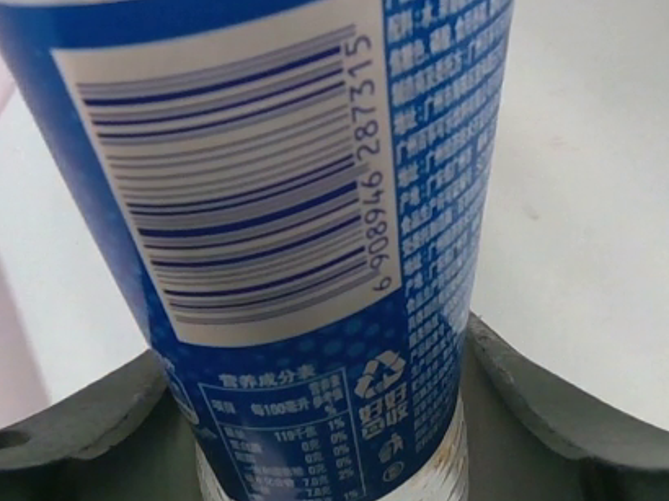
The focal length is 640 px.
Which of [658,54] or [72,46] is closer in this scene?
[72,46]

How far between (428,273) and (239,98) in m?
0.036

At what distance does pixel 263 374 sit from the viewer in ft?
0.271

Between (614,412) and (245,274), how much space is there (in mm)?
54

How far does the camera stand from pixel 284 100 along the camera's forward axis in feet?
0.199

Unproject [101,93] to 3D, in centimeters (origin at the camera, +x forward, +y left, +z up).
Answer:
(6.0, 2.2, 1.5)

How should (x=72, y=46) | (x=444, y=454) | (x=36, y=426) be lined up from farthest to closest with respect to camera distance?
(x=444, y=454)
(x=36, y=426)
(x=72, y=46)

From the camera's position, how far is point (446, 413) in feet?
0.353

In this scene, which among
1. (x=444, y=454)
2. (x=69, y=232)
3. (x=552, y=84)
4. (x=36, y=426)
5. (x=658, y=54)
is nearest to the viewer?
(x=36, y=426)

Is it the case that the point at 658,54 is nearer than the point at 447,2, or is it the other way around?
the point at 447,2

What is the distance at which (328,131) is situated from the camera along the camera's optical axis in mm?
64

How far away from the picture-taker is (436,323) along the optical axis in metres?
0.091

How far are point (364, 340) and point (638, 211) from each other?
0.879 feet

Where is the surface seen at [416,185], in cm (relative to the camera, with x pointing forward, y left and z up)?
(7.3, -0.9, 0.8)

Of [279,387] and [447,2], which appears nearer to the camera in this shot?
[447,2]

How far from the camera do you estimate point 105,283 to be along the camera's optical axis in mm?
569

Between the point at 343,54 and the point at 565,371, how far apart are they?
30.3 cm

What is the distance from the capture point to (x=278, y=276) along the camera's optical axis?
73 millimetres

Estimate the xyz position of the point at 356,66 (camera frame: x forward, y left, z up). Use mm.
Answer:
(61, -2, 18)

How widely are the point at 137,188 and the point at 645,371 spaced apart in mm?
300

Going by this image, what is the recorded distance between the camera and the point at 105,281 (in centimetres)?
56.9

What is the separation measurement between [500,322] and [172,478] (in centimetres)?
27.5

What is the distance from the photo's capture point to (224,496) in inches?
4.26
